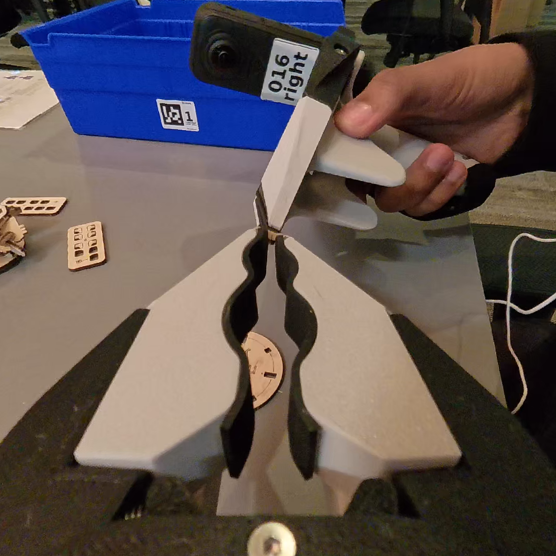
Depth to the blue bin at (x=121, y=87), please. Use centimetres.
I'd say 39.3 cm.
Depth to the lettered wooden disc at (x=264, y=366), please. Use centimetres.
I'd say 21.5 cm.
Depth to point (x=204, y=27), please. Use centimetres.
I'd say 23.9 cm.
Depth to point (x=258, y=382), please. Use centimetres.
I'd say 20.8 cm.
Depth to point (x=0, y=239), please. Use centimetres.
I'd say 26.8 cm.
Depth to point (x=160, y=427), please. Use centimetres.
I'd say 6.9 cm.
